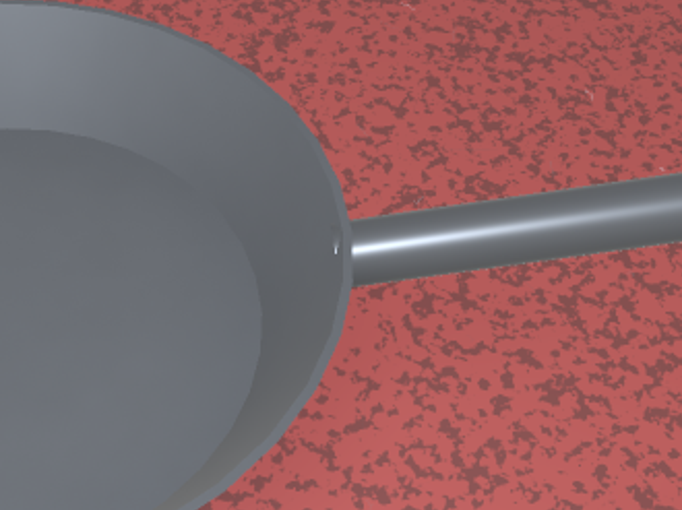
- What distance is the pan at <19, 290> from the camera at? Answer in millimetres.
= 419
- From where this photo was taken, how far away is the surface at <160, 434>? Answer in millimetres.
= 386
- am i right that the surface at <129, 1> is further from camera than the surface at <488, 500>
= yes
